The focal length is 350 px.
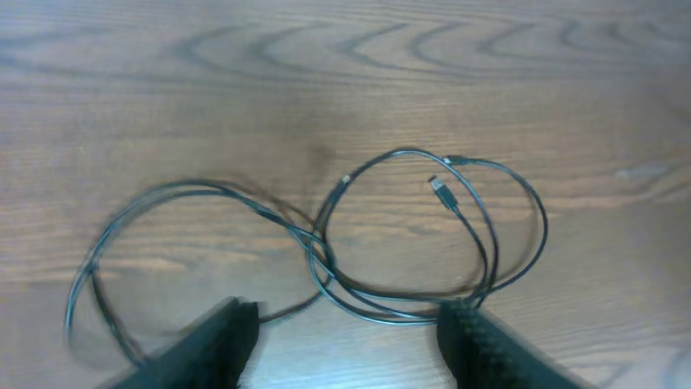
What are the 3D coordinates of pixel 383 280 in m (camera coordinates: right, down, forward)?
(0.039, 0.093, 0.382)

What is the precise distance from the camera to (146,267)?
1.134ft

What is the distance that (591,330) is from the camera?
40.7cm

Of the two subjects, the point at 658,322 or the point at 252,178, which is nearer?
the point at 252,178

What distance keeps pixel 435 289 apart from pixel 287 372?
6.98 inches

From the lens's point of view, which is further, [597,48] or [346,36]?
[597,48]

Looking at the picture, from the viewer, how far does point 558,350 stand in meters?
0.40

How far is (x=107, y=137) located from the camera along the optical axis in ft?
1.22

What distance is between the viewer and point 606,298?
42.1cm

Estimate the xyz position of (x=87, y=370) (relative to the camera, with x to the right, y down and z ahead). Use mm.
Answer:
(-237, 160, 316)

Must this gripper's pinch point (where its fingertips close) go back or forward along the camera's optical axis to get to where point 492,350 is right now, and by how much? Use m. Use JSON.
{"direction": "back", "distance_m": 0.027}

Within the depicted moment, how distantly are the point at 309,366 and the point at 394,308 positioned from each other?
105mm

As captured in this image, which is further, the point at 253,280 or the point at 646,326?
the point at 646,326

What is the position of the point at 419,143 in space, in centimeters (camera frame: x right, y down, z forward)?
(8.8, -6.3, 43.2)

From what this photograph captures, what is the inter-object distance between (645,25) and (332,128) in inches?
21.52

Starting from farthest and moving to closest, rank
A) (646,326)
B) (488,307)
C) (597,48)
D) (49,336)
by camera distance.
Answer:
1. (597,48)
2. (646,326)
3. (488,307)
4. (49,336)

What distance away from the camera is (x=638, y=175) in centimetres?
47.6

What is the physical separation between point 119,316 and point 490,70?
1.721 ft

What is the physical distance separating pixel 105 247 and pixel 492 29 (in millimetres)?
555

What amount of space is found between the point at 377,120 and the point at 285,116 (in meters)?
0.11

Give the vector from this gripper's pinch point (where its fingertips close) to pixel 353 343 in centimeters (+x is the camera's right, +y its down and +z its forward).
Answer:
(0.6, 11.9, 26.5)

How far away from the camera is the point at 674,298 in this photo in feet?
1.43

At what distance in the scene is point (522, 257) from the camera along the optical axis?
0.42 m

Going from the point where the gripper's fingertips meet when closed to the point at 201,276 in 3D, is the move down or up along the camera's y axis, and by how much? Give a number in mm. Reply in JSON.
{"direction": "down", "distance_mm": 48}

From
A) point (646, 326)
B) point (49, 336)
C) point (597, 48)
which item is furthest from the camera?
point (597, 48)

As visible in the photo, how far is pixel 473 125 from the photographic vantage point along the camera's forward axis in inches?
17.80

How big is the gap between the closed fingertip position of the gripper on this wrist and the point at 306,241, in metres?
0.29
